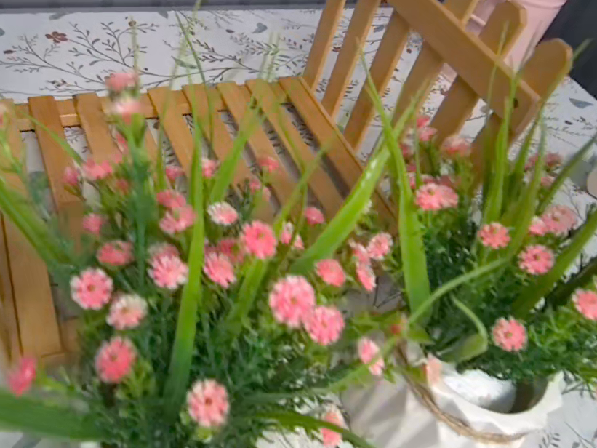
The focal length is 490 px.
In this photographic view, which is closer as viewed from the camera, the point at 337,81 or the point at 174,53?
the point at 337,81

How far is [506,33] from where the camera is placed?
0.302 m

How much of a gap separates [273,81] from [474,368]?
320 mm

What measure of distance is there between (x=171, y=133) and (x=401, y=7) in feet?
0.609

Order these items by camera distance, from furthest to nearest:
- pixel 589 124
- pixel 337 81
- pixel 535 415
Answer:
pixel 589 124, pixel 337 81, pixel 535 415

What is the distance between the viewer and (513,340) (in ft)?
0.574

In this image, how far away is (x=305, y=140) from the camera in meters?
0.450

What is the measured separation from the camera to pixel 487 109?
1.014 feet

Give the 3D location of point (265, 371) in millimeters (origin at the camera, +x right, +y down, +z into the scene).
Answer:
(-11, 41, 140)

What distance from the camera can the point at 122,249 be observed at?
13.7 cm

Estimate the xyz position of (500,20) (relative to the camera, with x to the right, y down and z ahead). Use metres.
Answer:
(0.110, -0.106, 0.302)

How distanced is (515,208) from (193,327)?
13.4cm

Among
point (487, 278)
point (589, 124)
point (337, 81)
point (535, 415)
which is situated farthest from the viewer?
point (589, 124)

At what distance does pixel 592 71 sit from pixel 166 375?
0.786 m

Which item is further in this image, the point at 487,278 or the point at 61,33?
the point at 61,33

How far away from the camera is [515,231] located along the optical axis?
0.618 ft

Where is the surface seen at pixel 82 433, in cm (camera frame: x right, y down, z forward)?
(-6.8, 6.1, 14.1)

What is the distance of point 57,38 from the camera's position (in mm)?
447

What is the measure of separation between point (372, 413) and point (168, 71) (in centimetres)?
34.7

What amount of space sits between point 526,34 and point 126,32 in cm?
40.9

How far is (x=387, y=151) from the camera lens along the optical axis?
0.174 meters

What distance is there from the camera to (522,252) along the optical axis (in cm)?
19.3
